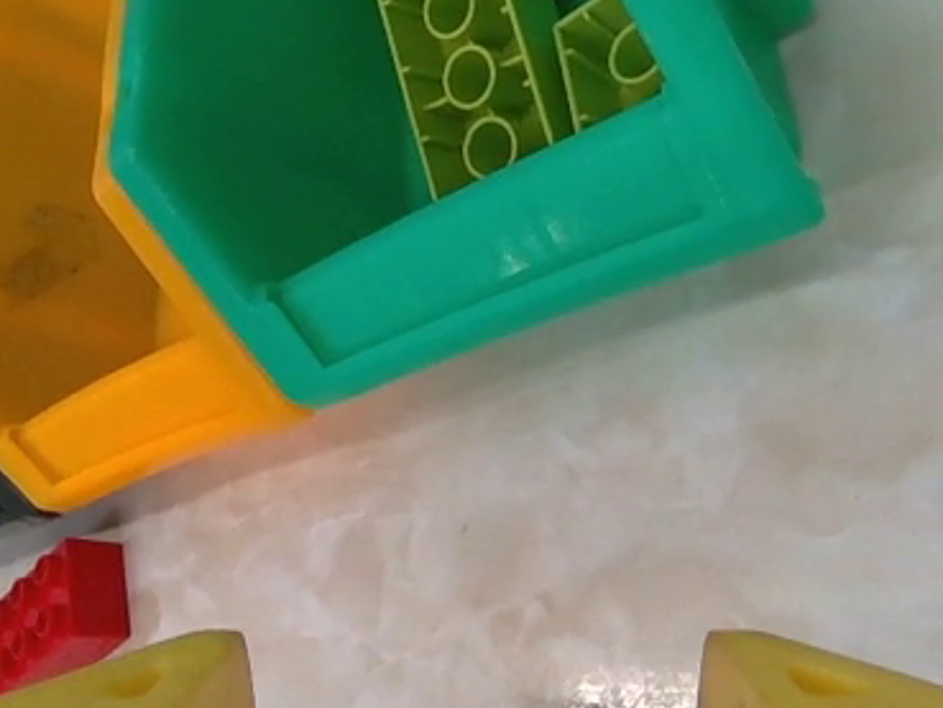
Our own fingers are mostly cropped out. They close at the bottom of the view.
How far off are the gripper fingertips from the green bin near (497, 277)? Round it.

10 cm

